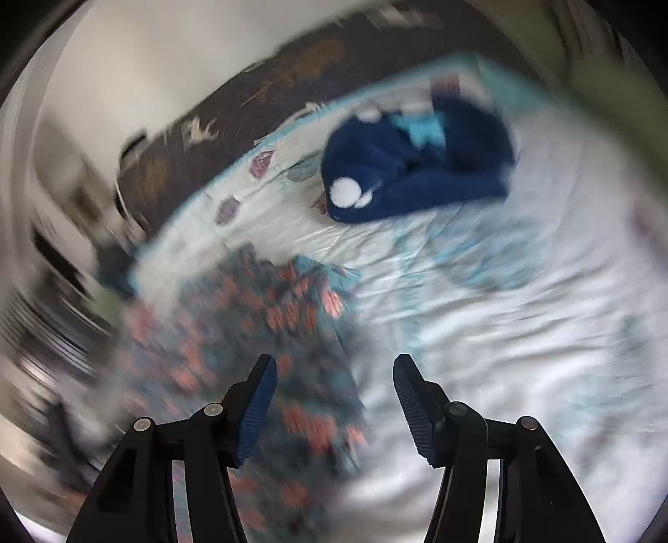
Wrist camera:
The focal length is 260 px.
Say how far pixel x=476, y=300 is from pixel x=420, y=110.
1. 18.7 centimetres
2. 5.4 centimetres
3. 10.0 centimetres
1
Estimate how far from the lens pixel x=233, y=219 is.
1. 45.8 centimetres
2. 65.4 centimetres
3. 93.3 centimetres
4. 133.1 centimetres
2
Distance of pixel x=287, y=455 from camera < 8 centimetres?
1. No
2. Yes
1
